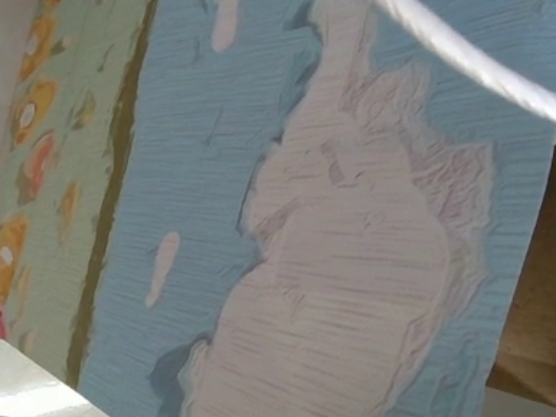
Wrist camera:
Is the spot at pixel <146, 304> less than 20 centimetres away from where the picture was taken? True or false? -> true
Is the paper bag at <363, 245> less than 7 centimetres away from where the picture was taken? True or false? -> false
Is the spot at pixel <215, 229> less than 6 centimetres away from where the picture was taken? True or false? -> false
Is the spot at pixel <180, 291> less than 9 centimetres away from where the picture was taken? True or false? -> false
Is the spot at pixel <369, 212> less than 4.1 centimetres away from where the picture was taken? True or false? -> false
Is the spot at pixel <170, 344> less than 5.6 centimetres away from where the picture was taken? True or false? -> false
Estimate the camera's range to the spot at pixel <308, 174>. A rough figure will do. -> The camera is separated from the spot at pixel <308, 174> by 10 centimetres.
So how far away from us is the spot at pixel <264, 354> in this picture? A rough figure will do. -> The image puts the spot at pixel <264, 354> at a depth of 10 centimetres.
